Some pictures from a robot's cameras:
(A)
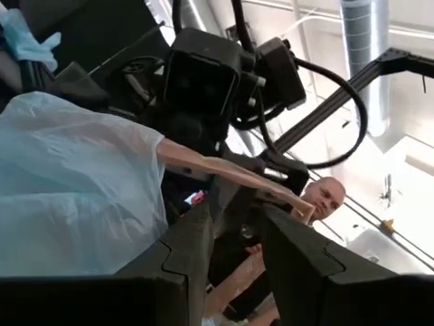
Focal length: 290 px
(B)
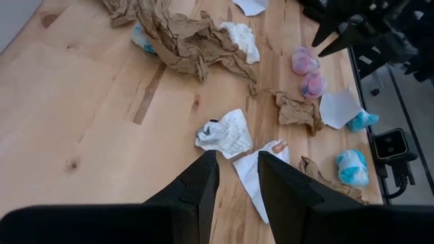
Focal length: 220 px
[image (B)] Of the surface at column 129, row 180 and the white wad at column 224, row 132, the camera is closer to the surface at column 129, row 180.
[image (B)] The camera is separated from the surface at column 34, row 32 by 23.2 cm.
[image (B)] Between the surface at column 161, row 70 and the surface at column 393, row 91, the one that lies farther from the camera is the surface at column 393, row 91.
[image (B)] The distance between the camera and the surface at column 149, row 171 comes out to 21.5 cm.
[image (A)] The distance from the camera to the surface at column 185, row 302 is 6.2 cm.
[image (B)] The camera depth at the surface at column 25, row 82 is 20.6 cm.
